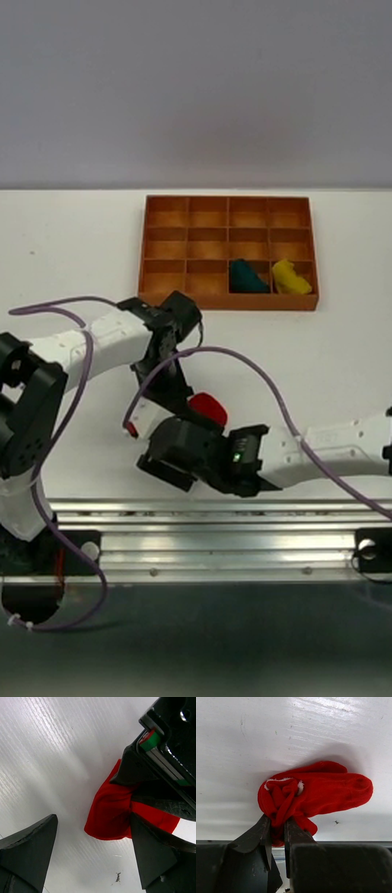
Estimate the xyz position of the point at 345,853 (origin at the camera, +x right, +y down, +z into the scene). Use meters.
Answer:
(0.011, 0.012, 0.033)

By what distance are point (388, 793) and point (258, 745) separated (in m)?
0.155

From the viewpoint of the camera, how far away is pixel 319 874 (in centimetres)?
3.0

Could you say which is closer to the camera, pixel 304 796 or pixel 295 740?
pixel 295 740

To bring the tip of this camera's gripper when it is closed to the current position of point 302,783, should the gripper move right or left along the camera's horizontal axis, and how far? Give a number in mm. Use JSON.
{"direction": "right", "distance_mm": 21}

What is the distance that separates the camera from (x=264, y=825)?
10.5 cm

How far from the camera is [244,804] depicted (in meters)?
0.166

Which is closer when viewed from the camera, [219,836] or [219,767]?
[219,767]

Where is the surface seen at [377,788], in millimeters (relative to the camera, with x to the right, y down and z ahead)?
(89, -7, 174)

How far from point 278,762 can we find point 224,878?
99 millimetres

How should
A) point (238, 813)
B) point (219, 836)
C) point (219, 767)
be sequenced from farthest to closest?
point (219, 836) > point (238, 813) > point (219, 767)

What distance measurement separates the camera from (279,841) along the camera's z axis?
0.131 metres

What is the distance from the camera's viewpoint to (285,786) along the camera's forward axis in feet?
0.433

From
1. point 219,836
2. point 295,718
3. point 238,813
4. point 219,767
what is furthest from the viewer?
point 219,836

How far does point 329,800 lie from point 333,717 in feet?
0.241

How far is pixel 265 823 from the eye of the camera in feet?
0.359

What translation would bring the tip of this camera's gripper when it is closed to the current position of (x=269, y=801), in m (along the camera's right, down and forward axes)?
(-0.006, -0.013, -0.017)

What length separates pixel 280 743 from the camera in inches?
4.44

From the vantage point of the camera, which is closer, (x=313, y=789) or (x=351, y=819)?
(x=313, y=789)

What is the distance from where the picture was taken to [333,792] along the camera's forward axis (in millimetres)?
147

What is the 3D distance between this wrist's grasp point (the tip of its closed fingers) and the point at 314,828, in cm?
4.3

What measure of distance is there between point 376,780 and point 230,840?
21.0 centimetres

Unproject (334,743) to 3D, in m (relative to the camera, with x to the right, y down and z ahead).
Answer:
(0.029, -0.038, 0.119)

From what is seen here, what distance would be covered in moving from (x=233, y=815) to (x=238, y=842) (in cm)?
11.1

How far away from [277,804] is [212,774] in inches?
2.29

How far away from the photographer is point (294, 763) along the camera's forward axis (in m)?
0.130

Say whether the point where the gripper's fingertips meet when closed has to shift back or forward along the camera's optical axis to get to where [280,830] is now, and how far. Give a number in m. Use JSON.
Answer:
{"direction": "back", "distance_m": 0.021}
